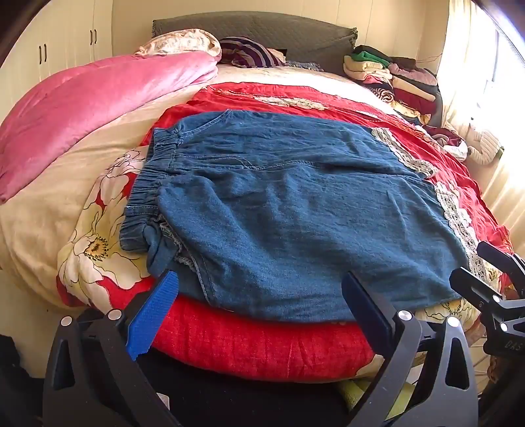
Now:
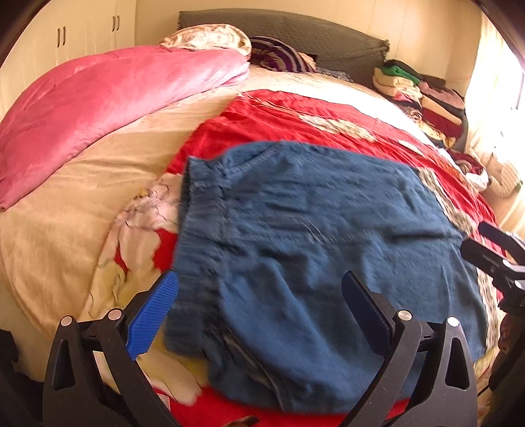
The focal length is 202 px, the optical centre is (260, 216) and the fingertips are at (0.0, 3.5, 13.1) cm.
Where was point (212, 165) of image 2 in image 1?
[170, 131]
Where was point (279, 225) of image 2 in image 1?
[216, 161]
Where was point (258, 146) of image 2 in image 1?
[207, 115]
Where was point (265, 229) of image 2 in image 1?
[205, 163]
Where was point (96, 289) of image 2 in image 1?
[80, 226]
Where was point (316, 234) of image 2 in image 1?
[248, 165]
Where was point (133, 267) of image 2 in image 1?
[108, 202]
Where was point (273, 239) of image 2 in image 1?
[209, 167]
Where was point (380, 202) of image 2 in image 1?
[317, 146]
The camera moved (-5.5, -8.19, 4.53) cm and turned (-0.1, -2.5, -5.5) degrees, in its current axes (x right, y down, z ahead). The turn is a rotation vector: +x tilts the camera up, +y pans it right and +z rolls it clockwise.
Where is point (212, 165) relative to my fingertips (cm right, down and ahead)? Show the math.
In image 1: (170, 131)
Lens distortion: too large to triangulate
Estimated depth ~ 22.1 cm
Right of the camera ~ -5.5 cm
Down from the camera ~ -5.8 cm
From the fingertips = (right, down, depth) - fingertips = (-5.5, -5.8, 22.1) - (0.0, 3.5, 13.1) = (-5.5, -9.3, 9.0) cm
If I closed now, would that point be between the fingertips? no
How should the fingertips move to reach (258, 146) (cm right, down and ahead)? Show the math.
In image 1: (207, 115)
Lens distortion: too large to triangulate
Estimated depth ~ 25.3 cm
Right of the camera ~ -0.4 cm
Down from the camera ~ -9.2 cm
From the fingertips = (right, down, depth) - fingertips = (-0.4, -9.2, 25.3) - (0.0, 3.5, 13.1) = (-0.4, -12.7, 12.2) cm
If I closed now, would that point be between the fingertips? no
